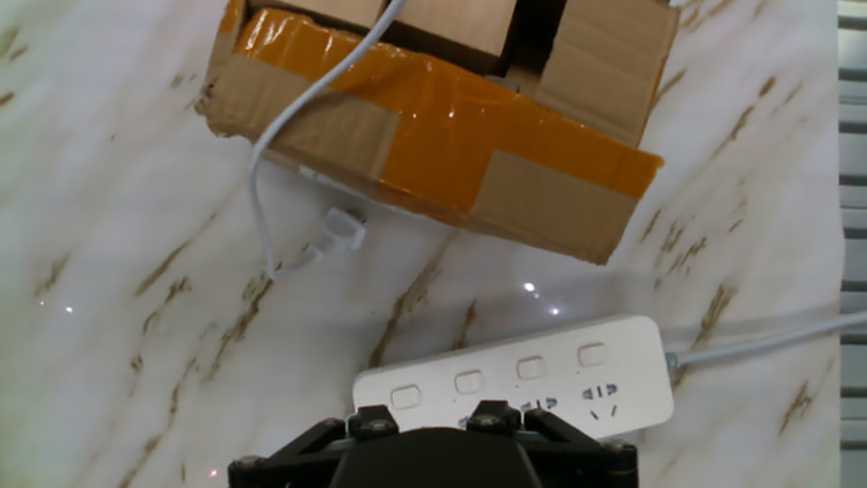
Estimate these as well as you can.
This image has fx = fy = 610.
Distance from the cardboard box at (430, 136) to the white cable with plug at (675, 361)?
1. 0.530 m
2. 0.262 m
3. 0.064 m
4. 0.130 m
2
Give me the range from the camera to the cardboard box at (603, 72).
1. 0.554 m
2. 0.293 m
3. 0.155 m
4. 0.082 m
2
